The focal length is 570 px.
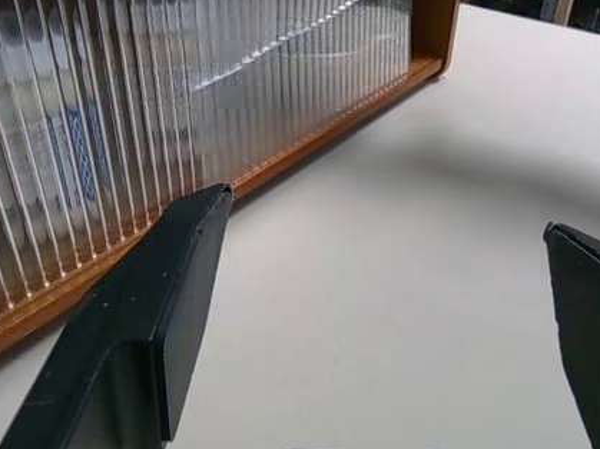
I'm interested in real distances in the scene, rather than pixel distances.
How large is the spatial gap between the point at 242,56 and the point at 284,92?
0.045m

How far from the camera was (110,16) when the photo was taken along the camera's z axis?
0.740 feet

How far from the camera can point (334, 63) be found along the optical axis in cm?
36.0

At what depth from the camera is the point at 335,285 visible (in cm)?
29.2

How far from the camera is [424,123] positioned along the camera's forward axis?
1.422ft

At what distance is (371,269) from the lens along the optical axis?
11.83 inches

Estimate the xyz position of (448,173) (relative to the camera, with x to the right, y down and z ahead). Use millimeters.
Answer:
(102, -35, 377)

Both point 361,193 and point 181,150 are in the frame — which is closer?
point 181,150

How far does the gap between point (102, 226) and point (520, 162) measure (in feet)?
0.918

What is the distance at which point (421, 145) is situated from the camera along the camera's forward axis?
40.7 centimetres

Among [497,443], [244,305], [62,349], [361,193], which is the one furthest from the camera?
[361,193]

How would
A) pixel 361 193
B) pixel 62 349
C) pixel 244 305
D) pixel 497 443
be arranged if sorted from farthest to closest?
pixel 361 193 → pixel 244 305 → pixel 497 443 → pixel 62 349

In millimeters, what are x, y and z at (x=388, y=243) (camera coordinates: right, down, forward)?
(50, 11, 318)

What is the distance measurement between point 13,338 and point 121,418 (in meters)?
0.197

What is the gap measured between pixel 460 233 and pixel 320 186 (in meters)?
0.094

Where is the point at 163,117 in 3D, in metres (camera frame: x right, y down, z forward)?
(-0.063, -0.050, 0.268)

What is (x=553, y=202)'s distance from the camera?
0.351 m

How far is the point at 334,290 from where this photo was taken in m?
0.288

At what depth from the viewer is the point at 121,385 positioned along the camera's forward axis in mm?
72

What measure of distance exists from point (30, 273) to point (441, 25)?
0.384 metres

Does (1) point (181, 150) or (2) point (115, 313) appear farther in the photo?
(1) point (181, 150)

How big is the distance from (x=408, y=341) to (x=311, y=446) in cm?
6.8

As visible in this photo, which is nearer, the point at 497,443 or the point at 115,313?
the point at 115,313
